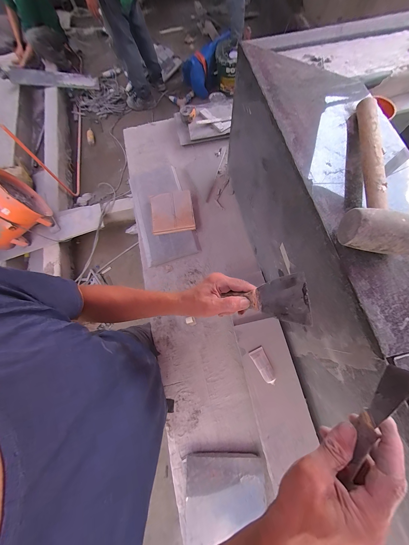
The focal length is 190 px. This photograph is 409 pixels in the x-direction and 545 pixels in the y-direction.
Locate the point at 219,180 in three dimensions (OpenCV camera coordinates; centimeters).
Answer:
(6.8, -42.2, 89.1)

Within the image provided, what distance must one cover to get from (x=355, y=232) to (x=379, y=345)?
167 mm

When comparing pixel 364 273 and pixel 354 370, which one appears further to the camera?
pixel 354 370

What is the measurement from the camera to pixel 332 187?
36.2 centimetres

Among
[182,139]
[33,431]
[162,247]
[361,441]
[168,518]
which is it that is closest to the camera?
[33,431]

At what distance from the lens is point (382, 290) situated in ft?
0.997

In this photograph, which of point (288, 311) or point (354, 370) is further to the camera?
point (354, 370)

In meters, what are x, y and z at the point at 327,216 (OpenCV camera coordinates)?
(0.217, -0.099, 0.342)

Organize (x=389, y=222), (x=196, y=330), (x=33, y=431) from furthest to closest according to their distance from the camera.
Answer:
1. (x=196, y=330)
2. (x=389, y=222)
3. (x=33, y=431)

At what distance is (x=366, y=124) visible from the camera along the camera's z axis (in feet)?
1.205

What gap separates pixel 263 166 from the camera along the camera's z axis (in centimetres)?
51.4

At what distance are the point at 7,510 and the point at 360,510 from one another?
27.5cm

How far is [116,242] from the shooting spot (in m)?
1.717

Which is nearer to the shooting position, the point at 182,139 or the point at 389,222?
the point at 389,222

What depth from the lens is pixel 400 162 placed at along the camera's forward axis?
1.223ft

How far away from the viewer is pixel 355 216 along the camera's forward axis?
0.941 feet

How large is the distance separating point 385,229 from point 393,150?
9.80 inches

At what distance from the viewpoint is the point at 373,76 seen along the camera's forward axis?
0.468 m

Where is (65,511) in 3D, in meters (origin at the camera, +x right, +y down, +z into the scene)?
(-0.104, 0.179, 0.146)

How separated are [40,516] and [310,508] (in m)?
0.226

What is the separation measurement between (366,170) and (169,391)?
30.13 inches

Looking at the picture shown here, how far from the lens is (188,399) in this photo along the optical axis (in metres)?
0.644

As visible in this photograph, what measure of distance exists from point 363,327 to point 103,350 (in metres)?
0.404
